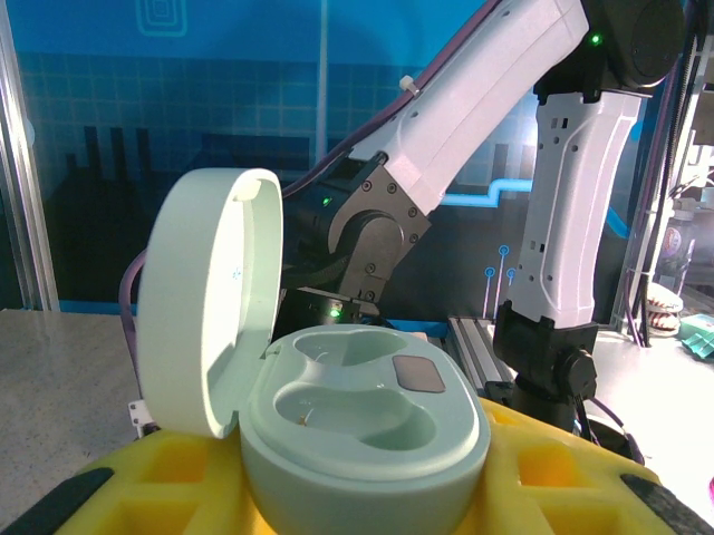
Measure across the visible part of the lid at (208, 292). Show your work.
Actual size ~ 4.4 cm
Edges: (191, 432), (224, 170)
Apparent size = sqrt((224 - 191)**2 + (432 - 170)**2) = 264 px
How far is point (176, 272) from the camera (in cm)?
6.3
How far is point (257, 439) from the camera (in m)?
0.069
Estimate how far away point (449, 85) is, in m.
0.279
